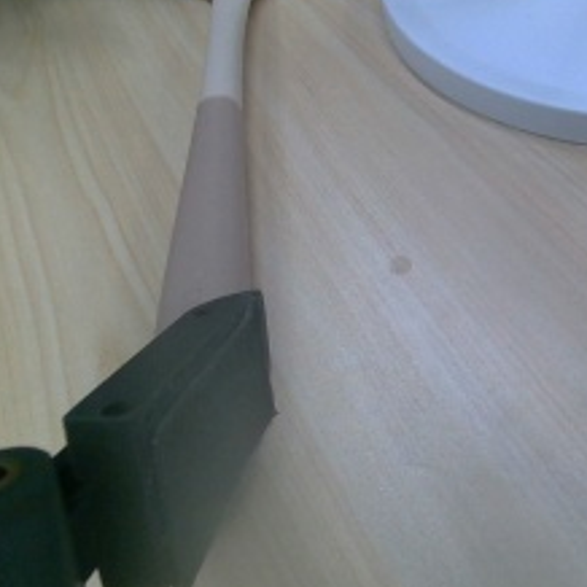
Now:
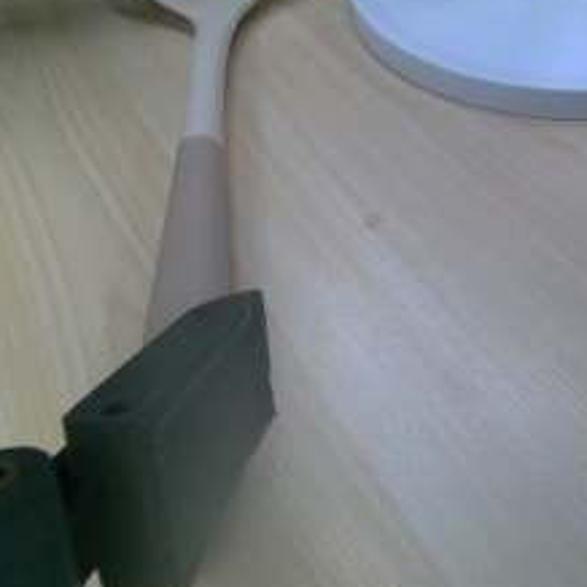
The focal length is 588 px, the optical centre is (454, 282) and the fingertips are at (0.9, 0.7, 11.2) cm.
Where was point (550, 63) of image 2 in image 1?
out of view
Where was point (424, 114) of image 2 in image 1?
[461, 138]
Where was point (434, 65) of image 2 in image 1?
[477, 83]
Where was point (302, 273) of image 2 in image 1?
[318, 324]
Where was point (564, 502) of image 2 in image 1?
out of view
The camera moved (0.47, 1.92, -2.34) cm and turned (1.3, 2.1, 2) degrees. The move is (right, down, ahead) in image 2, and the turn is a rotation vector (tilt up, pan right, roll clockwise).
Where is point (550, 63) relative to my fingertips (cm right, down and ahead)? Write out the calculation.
Match in image 1: out of view, so can't triangulate
Depth by eye ≈ 21.8 cm
Right of the camera = (x − centre x) × depth ÷ focal length = (550 − 454) × 21.8 ÷ 588 = 3.6 cm
Down from the camera = (y − centre y) × depth ÷ focal length = (63 − 282) × 21.8 ÷ 588 = -8.1 cm
From the fingertips = (right, down, depth) − fingertips = (3.6, -8.1, 21.8) − (0.9, 0.7, 11.2) = (2.7, -8.8, 10.6) cm
Is that point where the fingertips would close? no
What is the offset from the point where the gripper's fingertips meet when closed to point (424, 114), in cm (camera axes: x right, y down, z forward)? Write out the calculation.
Match in image 1: (461, 138)
Lens distortion: small
With the camera's turn undone = (461, 138) rotated by (-1.3, -2.1, -2) degrees = (435, 152)
Parallax in y = 152 − 114 = 38 px
Pixels from centre = 152 − 282 = -130 px
Depth = (focal length × move down − pixels from centre × move ahead) ÷ parallax = (588 × 1.92 − (-130) × (-2.34)) ÷ 38 = (1128.96 − 304.2) ÷ 38 = 824.76 ÷ 38 = 21.7 cm
Right of the camera = (x − centre x) × depth ÷ focal length = (424 − 454) × 21.7 ÷ 588 = -1.1 cm
Down from the camera = (y − centre y) × depth ÷ focal length = (114 − 282) × 21.7 ÷ 588 = -6.2 cm
From the fingertips = (right, down, depth) − fingertips = (-1.1, -6.2, 21.7) − (0.9, 0.7, 11.2) = (-2.0, -6.9, 10.5) cm
Is that point where the fingertips would close? no
